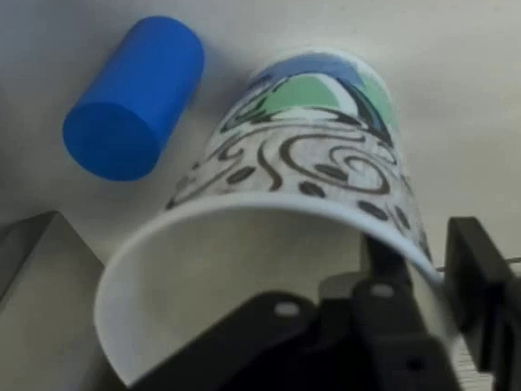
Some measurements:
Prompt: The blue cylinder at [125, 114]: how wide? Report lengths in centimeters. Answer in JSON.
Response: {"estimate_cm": 2.6}

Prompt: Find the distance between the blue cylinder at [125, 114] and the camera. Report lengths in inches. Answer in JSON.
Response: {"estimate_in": 7.5}

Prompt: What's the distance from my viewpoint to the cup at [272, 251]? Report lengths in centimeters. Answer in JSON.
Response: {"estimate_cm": 20.9}

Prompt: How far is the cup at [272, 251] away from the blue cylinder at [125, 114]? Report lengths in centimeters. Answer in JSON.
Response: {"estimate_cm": 6.1}

